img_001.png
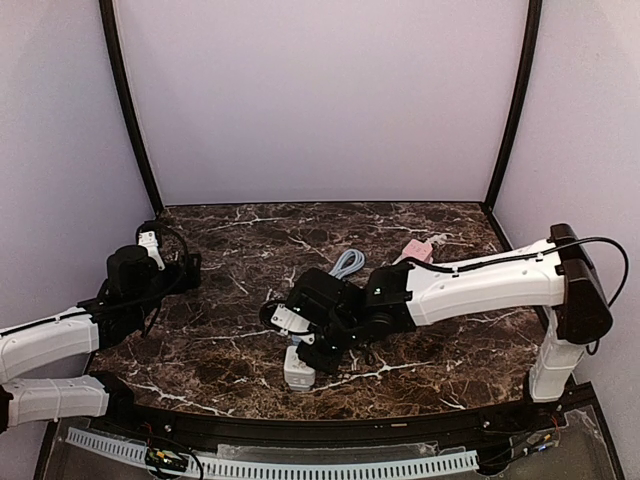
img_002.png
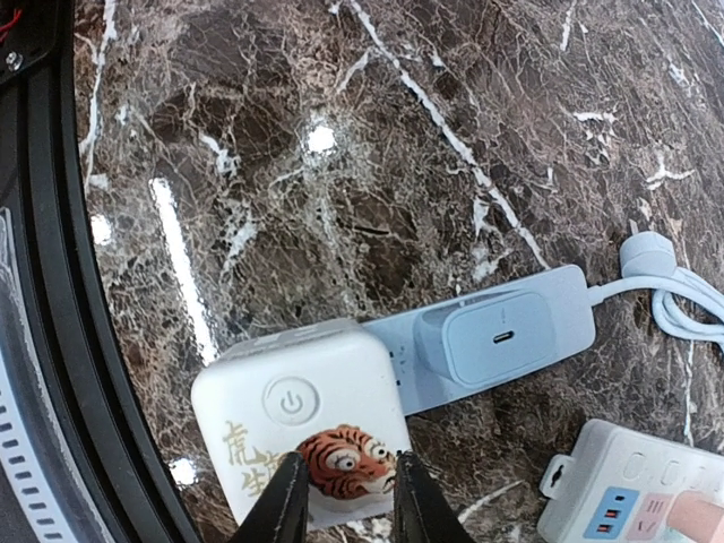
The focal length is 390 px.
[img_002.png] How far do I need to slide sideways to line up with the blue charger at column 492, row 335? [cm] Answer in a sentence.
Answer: The arm's lateral step to align the jaws with the blue charger at column 492, row 335 is 4.5cm right.
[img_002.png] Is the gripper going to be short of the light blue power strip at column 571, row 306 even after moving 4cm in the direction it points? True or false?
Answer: True
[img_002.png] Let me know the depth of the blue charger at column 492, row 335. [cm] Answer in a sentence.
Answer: The z-distance from the camera to the blue charger at column 492, row 335 is 12.0cm.
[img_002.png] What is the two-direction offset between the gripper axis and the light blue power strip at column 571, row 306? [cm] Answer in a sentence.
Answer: Before approaching the light blue power strip at column 571, row 306, the arm must first move 10.6cm right and 0.0cm up.
